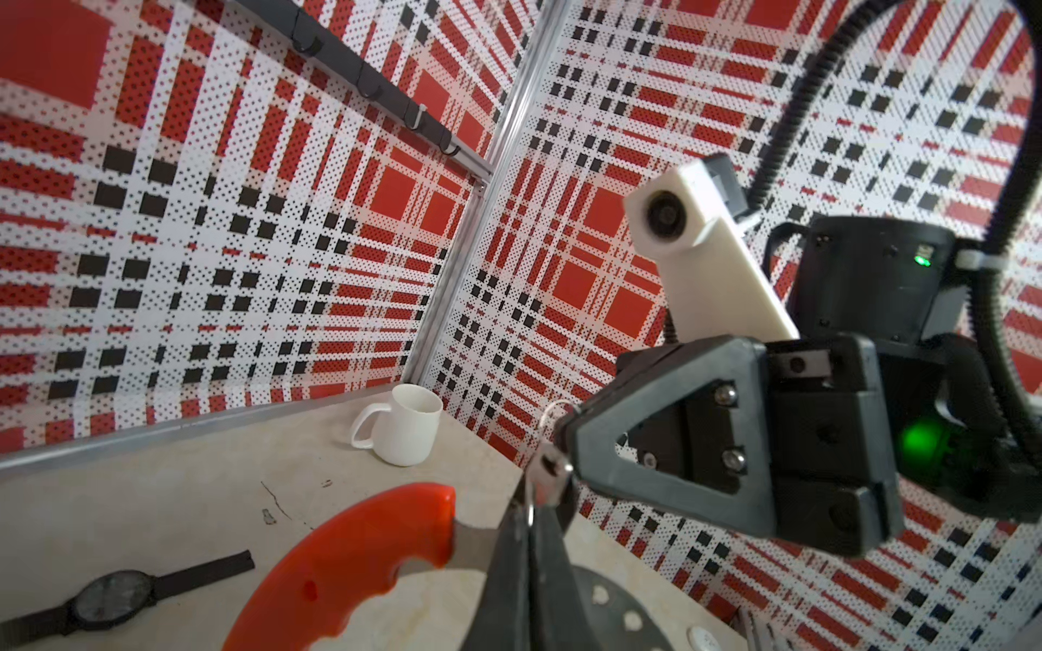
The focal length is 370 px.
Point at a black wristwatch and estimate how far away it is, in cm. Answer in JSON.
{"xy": [112, 597], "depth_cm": 27.5}
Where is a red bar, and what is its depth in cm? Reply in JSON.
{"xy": [349, 563], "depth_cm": 10.5}
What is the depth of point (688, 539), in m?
0.638
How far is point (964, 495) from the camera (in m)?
0.171
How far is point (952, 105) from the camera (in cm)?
50.5
